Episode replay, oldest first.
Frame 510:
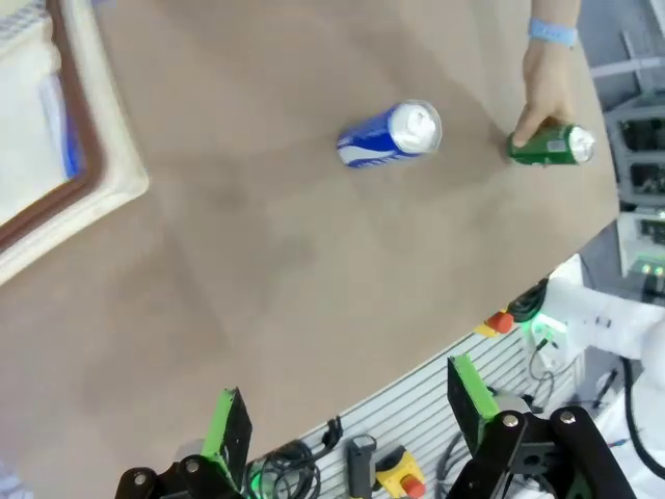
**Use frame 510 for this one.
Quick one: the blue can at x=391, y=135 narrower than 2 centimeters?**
No.

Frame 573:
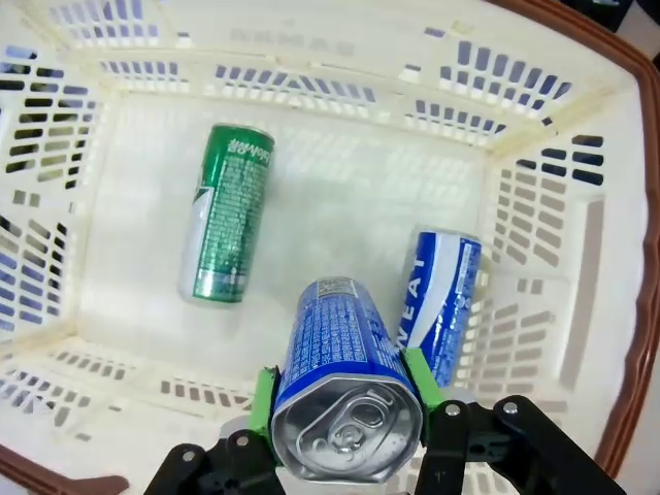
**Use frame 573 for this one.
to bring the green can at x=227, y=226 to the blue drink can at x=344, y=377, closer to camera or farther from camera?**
Closer.

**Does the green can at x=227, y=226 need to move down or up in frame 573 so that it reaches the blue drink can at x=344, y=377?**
Down.

